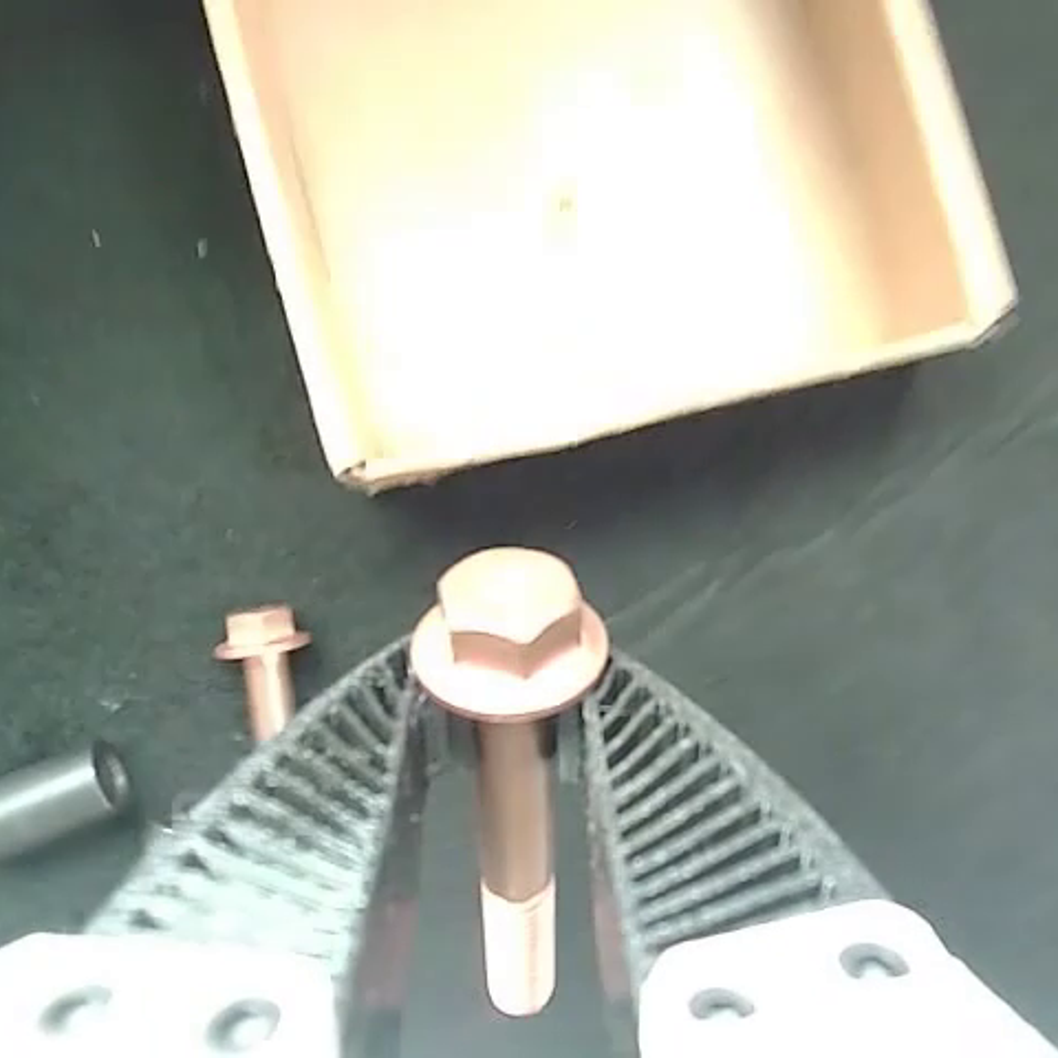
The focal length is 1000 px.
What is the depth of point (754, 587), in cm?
25.3
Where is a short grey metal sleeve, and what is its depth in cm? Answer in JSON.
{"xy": [42, 803], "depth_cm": 22.3}
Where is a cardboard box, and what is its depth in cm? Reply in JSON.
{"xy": [560, 221], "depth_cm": 24.9}
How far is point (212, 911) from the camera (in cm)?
7.7
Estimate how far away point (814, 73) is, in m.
0.248
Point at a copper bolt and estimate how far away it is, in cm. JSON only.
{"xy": [512, 644], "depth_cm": 10.3}
